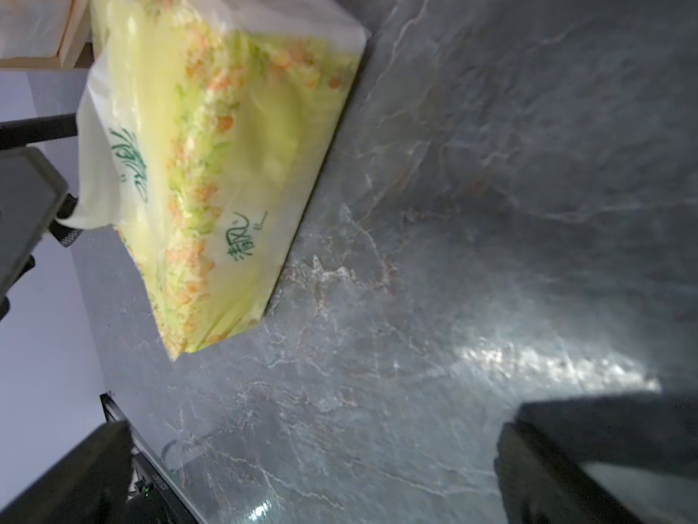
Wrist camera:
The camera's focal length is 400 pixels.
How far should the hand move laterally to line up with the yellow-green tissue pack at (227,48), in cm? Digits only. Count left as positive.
2.3
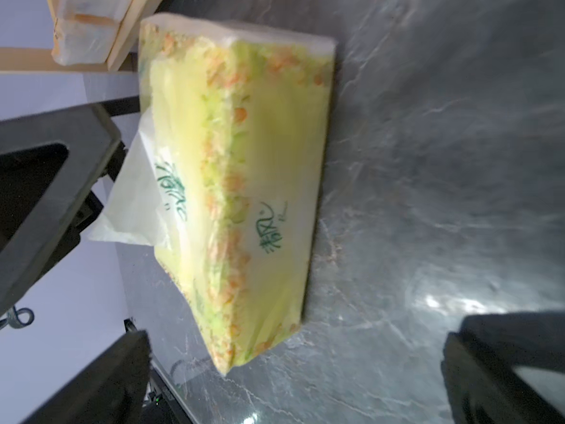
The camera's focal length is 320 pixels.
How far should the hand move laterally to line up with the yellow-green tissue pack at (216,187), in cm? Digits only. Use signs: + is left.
3.0
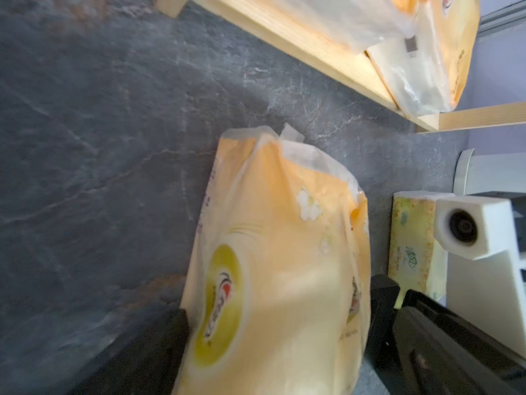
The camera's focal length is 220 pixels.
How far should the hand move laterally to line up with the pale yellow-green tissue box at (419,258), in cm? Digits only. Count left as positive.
-13.9
